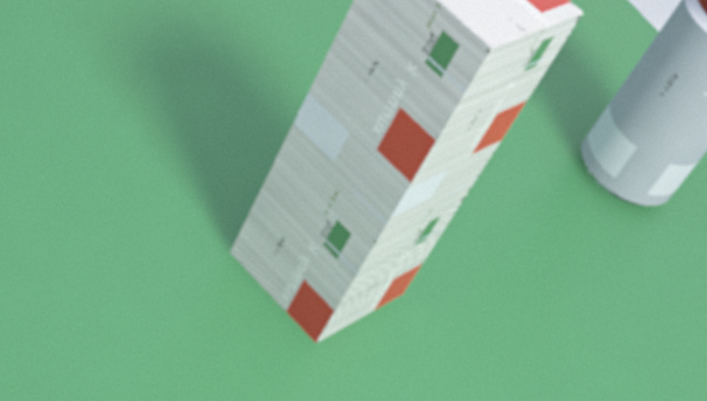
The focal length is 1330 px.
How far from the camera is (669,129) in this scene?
807 millimetres

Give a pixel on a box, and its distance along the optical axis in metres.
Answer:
[399, 122], 0.579 metres

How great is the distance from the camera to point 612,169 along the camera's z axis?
837 mm

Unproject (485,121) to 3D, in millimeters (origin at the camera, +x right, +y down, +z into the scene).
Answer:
(59, -35, 598)

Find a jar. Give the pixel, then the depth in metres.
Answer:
(689,84), 0.787 metres

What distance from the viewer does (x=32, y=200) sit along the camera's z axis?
2.129ft

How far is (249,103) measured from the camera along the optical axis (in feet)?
2.530

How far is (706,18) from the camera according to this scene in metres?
0.773

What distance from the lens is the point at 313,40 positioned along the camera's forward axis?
0.842 meters

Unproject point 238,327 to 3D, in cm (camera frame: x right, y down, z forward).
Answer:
(-5.6, 6.2, 64.4)

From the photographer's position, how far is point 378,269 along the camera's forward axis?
64.2 cm

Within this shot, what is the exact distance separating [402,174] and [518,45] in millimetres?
76

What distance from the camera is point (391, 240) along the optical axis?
624 millimetres
